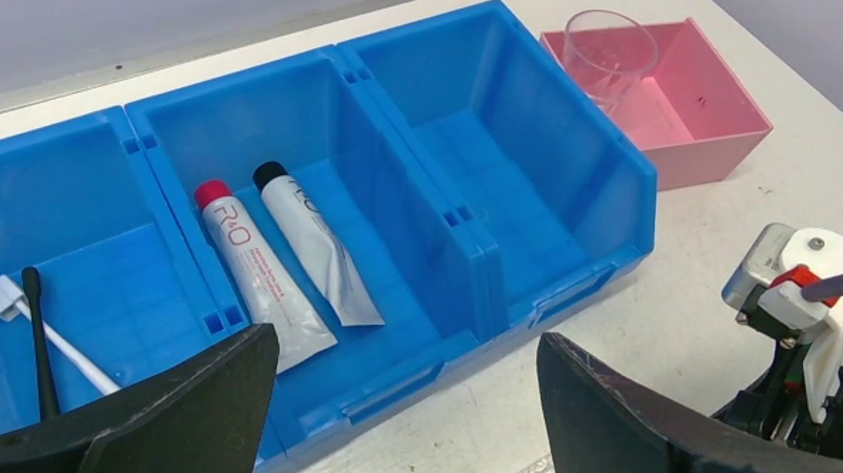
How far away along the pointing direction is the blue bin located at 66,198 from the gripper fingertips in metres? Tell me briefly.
Roughly 0.194 m.
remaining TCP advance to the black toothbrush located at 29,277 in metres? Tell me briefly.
0.157 m.
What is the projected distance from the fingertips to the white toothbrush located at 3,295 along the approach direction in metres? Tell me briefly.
The white toothbrush located at 3,295: 0.144 m.
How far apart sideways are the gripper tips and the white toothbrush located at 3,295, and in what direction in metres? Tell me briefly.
Just about 0.284 m to the left.
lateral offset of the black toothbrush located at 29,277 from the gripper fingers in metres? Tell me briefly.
Roughly 0.270 m to the left.
